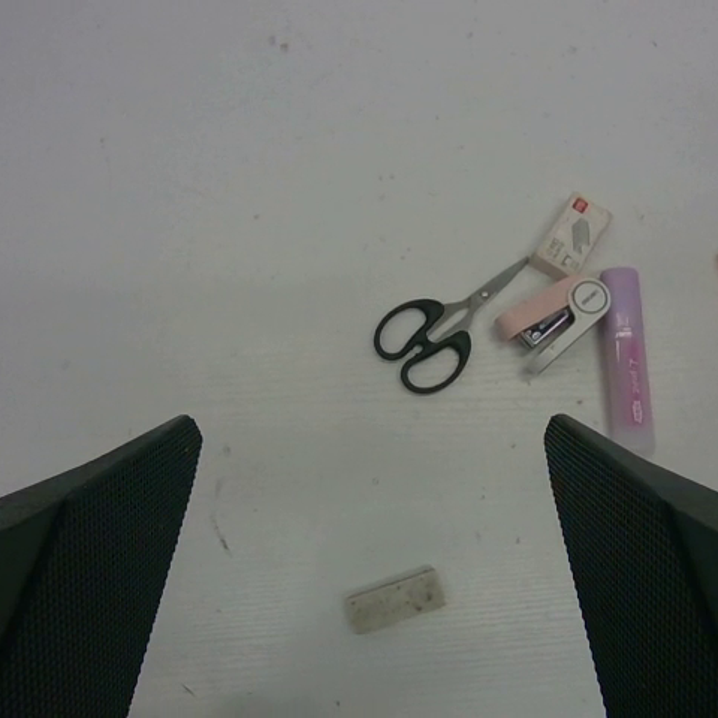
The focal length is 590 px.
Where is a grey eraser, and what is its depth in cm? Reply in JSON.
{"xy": [394, 599], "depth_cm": 32.9}
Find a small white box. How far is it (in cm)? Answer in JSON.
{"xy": [572, 237], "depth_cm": 36.9}
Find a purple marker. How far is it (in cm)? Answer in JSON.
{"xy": [627, 361], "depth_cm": 35.1}
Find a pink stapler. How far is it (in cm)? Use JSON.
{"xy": [555, 314], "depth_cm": 35.1}
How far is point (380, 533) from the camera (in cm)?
34.5
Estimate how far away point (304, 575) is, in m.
0.340
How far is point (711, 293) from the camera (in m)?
0.376
